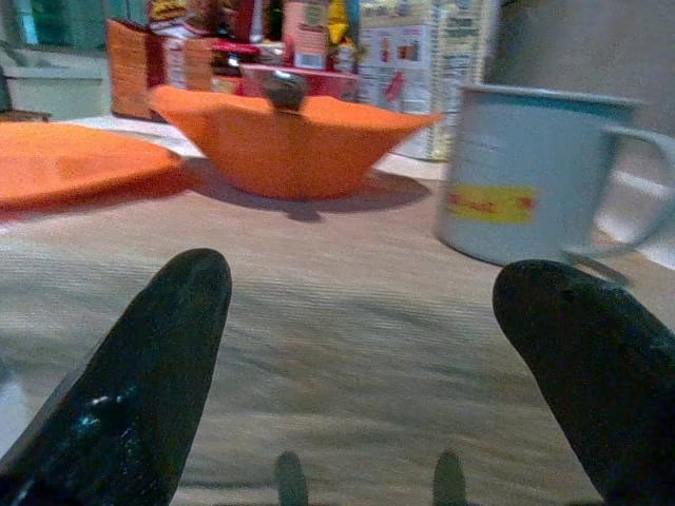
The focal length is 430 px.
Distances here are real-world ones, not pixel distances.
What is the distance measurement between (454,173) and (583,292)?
147mm

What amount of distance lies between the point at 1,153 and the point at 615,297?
406 millimetres

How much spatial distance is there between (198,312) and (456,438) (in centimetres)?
15.7

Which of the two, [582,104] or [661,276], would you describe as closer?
[582,104]

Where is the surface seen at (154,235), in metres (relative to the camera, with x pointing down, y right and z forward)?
(-0.006, -0.088, 0.205)

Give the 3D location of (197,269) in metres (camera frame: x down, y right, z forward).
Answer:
(0.004, -0.028, 0.087)

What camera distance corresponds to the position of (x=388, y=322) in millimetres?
174

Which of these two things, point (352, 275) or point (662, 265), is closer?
point (352, 275)

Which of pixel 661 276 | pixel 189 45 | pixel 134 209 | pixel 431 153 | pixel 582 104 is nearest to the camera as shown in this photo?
pixel 582 104

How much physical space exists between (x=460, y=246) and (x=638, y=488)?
6.07 inches

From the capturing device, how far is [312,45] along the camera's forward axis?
0.459 meters

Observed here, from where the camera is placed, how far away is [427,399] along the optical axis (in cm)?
18.5

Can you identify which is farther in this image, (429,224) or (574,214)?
(429,224)

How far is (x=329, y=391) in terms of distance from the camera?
0.620 ft

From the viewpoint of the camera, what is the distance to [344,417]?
194 millimetres

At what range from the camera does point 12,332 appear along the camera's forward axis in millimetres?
189

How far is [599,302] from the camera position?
0.071 m

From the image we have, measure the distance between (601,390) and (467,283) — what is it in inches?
4.54

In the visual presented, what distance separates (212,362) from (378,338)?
99 millimetres

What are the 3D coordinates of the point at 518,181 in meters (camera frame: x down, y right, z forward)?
(-0.030, 0.080, 0.188)

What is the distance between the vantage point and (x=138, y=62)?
22.32 inches

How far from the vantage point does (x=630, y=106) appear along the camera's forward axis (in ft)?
0.572

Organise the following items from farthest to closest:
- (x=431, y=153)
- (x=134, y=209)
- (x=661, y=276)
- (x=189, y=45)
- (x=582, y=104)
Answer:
(x=189, y=45) > (x=431, y=153) > (x=134, y=209) > (x=661, y=276) > (x=582, y=104)
